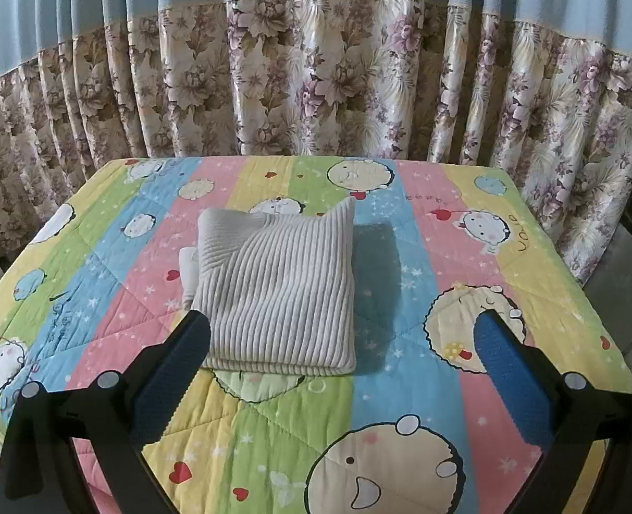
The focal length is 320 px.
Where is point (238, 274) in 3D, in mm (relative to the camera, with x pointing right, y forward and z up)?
(-85, 347, -21)

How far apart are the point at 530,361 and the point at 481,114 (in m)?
0.867

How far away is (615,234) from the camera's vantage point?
680 mm

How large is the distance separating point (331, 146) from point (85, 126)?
0.829 m

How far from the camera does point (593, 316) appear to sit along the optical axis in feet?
1.126

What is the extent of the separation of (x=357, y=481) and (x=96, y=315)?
383 millimetres

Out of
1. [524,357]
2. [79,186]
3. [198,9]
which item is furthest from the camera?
[79,186]

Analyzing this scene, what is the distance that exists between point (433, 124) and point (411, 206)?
1.307 feet

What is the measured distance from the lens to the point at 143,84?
78.7cm

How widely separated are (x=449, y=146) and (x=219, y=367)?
0.808 meters

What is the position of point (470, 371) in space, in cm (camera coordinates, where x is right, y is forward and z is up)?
(16.9, 31.4, -13.3)

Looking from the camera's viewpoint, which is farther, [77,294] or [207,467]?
[77,294]

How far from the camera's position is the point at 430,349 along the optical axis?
1.129 feet

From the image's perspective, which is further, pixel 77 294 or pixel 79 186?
pixel 79 186

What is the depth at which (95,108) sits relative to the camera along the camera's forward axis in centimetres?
78.3

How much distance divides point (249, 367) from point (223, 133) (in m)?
0.850

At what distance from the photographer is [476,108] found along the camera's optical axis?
2.366 ft

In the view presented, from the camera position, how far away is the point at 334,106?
31.33 inches

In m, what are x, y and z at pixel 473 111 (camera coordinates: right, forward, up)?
(0.426, 0.734, 0.389)

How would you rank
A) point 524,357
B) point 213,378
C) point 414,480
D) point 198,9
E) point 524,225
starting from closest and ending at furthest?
1. point 524,357
2. point 414,480
3. point 213,378
4. point 524,225
5. point 198,9

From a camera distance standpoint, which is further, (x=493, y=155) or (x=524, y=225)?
(x=493, y=155)

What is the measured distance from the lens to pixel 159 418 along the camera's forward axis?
74mm

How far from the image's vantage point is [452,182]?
63.6 cm
